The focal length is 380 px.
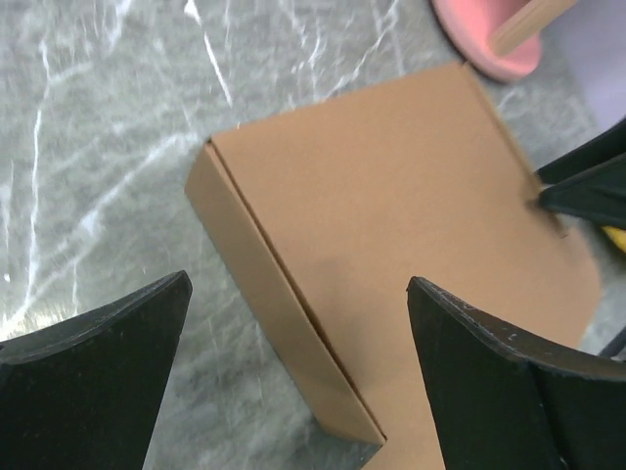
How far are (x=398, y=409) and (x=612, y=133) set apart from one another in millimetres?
306

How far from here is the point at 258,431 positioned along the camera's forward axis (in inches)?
9.04

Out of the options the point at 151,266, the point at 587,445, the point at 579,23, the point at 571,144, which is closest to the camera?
the point at 587,445

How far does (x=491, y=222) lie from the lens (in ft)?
0.925

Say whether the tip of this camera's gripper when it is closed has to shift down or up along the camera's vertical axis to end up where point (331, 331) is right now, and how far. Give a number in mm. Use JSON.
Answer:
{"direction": "down", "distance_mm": 31}

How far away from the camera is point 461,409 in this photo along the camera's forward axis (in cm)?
9.6

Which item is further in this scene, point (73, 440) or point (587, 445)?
point (73, 440)

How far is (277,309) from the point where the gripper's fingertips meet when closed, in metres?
0.075

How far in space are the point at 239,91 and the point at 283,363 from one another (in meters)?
0.202

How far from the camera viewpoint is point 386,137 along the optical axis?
0.842 feet

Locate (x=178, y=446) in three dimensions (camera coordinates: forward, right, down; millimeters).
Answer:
(208, -73, 115)

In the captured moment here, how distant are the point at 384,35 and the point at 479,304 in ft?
0.978

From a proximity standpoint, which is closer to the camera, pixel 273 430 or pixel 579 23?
pixel 273 430

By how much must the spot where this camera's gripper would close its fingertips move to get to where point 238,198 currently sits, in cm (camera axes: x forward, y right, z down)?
(4.9, -3.2, -3.8)

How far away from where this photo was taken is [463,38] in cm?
43.1

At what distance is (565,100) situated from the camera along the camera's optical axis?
56.7 cm

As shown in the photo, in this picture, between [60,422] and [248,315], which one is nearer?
[60,422]

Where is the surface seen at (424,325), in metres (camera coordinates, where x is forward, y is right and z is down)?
(0.128, 0.038, 0.030)

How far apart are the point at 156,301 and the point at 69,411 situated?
0.045 metres

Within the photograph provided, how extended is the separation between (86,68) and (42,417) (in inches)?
9.52

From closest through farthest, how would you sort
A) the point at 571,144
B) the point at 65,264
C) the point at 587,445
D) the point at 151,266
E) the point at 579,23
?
the point at 587,445 → the point at 65,264 → the point at 151,266 → the point at 571,144 → the point at 579,23

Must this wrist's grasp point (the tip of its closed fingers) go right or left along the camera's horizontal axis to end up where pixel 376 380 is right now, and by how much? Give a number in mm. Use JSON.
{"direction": "right", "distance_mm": 40}

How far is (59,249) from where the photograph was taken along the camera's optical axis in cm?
20.8

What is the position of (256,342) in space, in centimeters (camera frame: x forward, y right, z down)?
(24.4, -3.5, 6.7)

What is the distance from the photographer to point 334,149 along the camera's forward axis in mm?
232

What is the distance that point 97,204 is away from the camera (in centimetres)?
22.3

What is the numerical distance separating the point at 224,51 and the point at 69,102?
0.395 feet
